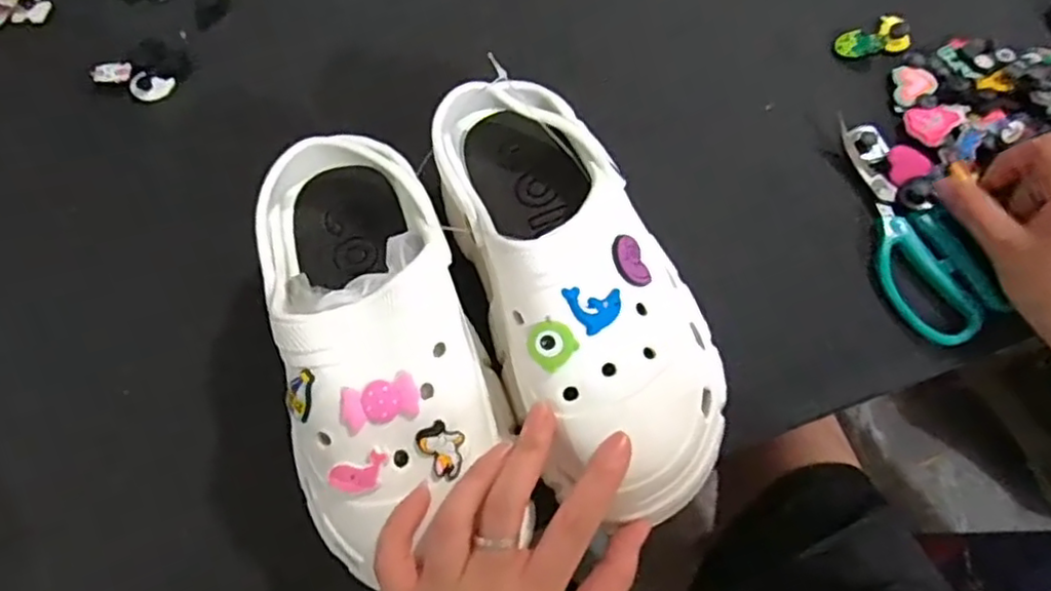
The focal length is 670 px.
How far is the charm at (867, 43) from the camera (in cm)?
46.5
